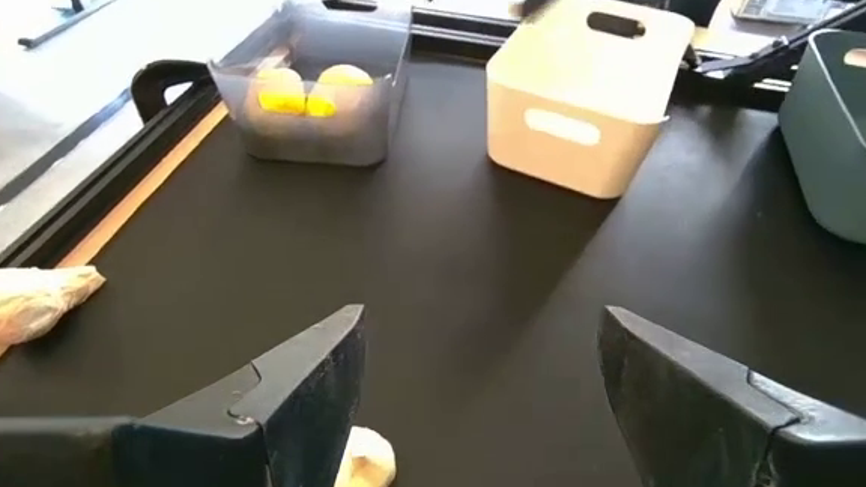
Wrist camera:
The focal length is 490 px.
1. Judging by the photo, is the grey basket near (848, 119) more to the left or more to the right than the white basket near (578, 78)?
right
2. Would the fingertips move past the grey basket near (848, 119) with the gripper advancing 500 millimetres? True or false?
true
